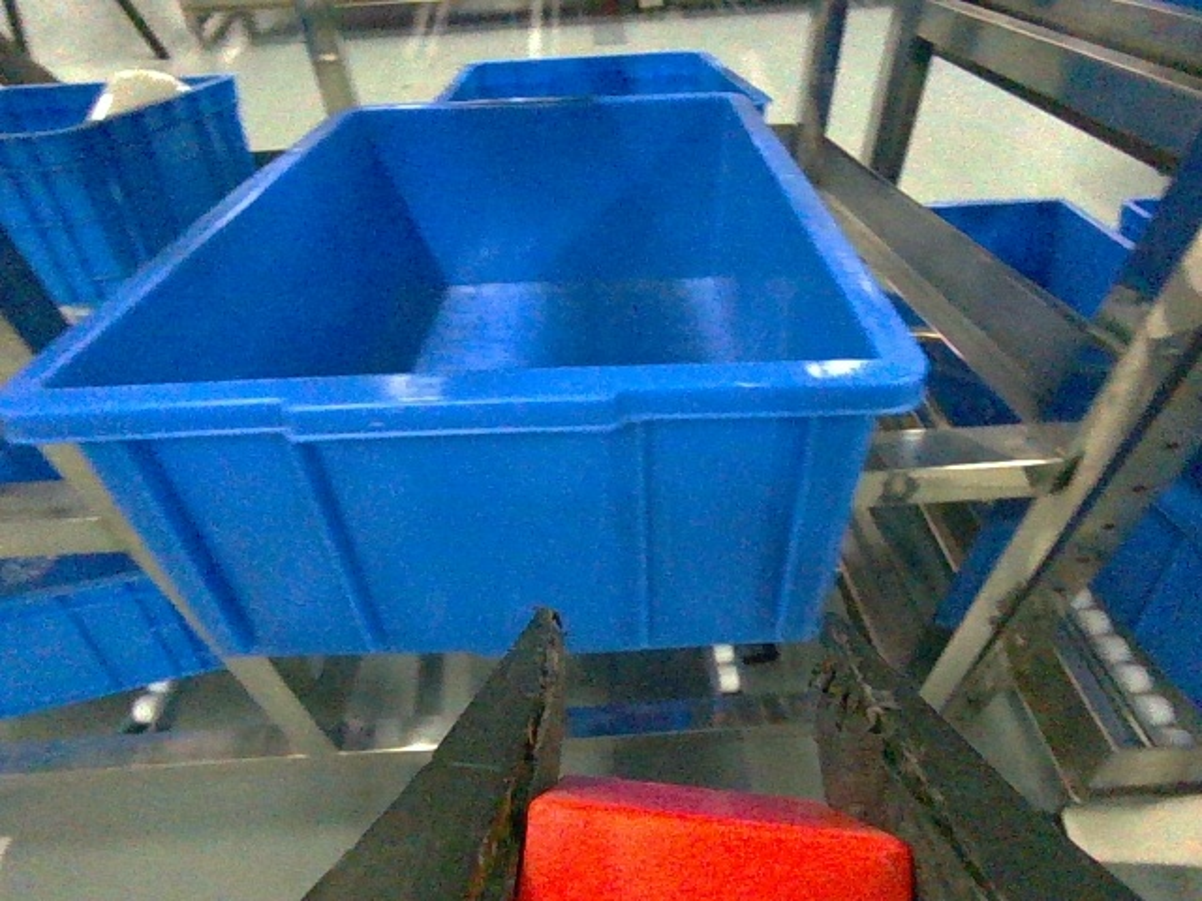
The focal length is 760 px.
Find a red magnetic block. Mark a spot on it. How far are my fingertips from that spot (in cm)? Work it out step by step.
Where the fingertips would meet: at (684, 636), depth ≈ 10.1 cm
Red magnetic block: at (607, 839), depth ≈ 6.7 cm
Forward = object depth - fingertip depth = 6.7 - 10.1 = -3.4 cm
Right of the fingertips ≈ -1.0 cm
Down from the fingertips ≈ 1.1 cm
Straight-line distance = √(forward² + right² + down²) = √((-3.4)² + (-1.0)² + 1.1²) = 3.7 cm
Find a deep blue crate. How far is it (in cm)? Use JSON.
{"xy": [98, 196], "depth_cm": 71.0}
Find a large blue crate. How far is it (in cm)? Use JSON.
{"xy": [399, 451], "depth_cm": 29.0}
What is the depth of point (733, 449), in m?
0.295
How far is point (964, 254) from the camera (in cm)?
71.3
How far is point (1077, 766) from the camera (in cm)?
75.0
